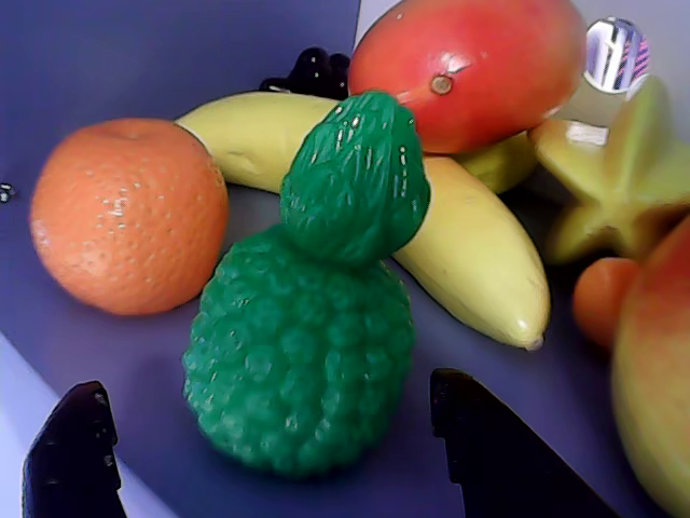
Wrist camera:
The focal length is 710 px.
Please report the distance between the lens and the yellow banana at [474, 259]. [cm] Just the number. 18.3
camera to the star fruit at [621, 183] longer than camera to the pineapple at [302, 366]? yes
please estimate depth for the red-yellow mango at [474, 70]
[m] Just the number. 0.180
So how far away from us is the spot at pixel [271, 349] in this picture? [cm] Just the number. 11.5
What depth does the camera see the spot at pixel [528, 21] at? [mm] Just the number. 185
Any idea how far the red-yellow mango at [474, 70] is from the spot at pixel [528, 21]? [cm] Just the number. 2.2
